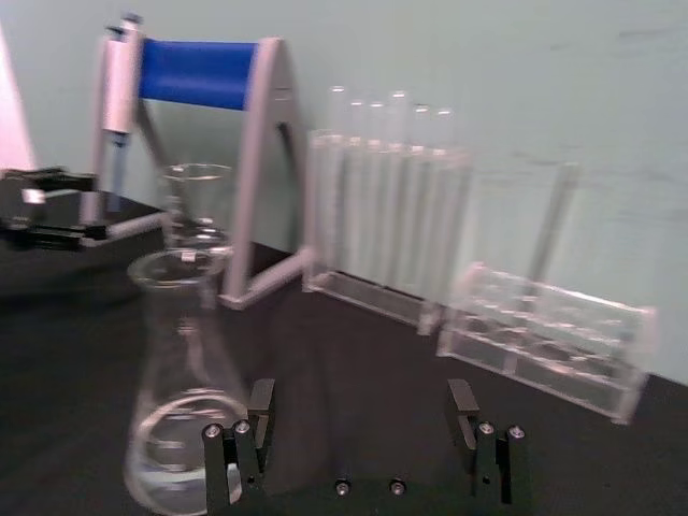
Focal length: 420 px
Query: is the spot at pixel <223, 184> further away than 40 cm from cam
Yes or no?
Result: Yes.
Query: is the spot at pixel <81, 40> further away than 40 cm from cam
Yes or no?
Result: Yes.
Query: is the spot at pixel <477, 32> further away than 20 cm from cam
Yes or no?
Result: Yes.
